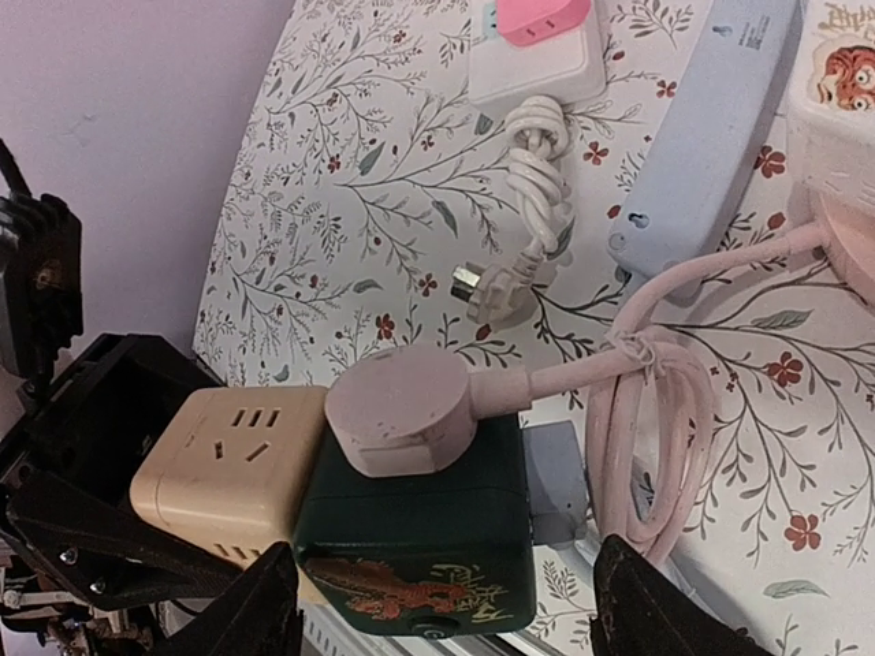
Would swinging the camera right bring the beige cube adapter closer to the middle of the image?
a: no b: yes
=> a
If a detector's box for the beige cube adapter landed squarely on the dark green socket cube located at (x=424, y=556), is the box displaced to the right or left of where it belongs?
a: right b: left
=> a
